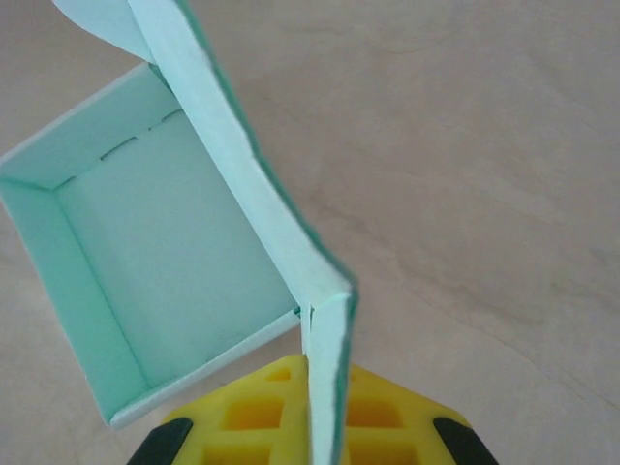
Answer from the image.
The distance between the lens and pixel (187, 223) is 22.4 centimeters.
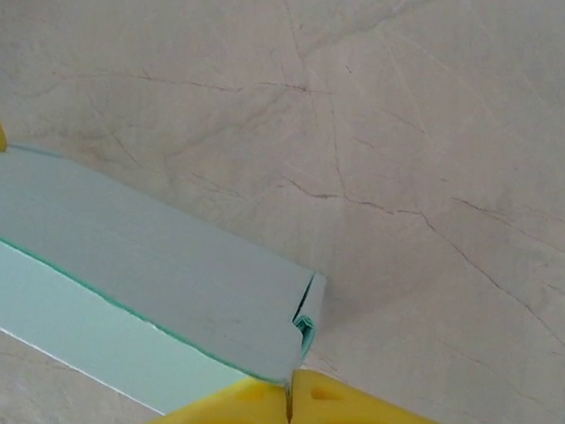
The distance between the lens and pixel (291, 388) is 8.0 centimeters.
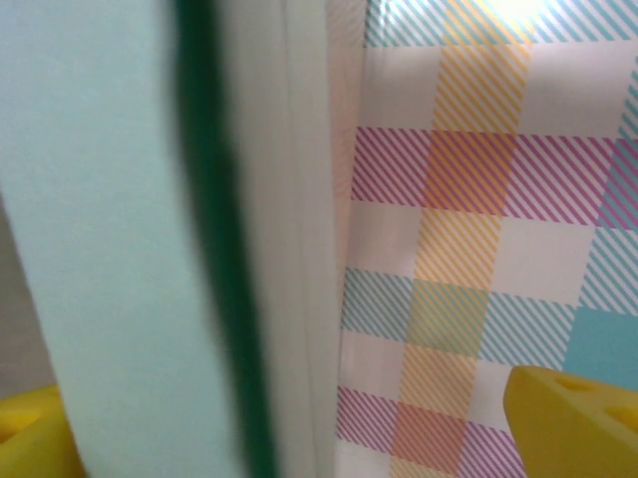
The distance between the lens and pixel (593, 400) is 7.3 centimeters.
